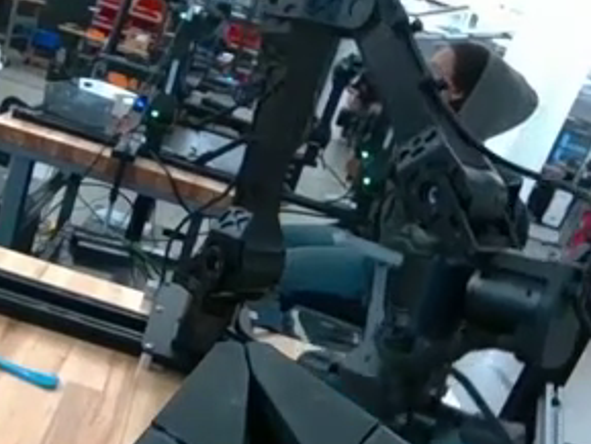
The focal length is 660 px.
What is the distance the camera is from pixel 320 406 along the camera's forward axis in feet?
0.265

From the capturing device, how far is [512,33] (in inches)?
208.86

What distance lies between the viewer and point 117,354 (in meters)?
0.684

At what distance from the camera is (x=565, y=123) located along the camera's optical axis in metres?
5.441

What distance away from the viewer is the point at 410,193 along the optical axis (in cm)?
54.5

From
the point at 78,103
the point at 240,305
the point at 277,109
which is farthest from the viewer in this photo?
the point at 78,103

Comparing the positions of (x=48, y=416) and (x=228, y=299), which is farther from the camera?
(x=228, y=299)

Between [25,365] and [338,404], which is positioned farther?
[25,365]

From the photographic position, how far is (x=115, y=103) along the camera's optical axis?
1944 mm

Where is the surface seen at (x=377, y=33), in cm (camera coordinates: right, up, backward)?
(6.8, 16.3, -60.4)

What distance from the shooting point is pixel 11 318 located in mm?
673

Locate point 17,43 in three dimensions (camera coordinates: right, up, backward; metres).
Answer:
(-2.091, 1.348, -4.793)

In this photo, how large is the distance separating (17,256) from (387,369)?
517 millimetres

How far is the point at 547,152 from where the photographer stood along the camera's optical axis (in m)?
5.410

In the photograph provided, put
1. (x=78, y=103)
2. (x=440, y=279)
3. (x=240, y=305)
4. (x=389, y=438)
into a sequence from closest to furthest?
(x=389, y=438), (x=440, y=279), (x=240, y=305), (x=78, y=103)

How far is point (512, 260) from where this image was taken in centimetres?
51.2

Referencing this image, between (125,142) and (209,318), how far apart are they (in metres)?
1.184

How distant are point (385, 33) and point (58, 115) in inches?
59.46

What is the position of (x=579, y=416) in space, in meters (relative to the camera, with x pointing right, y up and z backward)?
(1.328, -0.927, -3.335)

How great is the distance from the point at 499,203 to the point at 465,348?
11.5 cm

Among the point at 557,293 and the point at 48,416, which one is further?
the point at 48,416

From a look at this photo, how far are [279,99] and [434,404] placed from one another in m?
0.316

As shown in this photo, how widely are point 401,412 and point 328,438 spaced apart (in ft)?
1.590
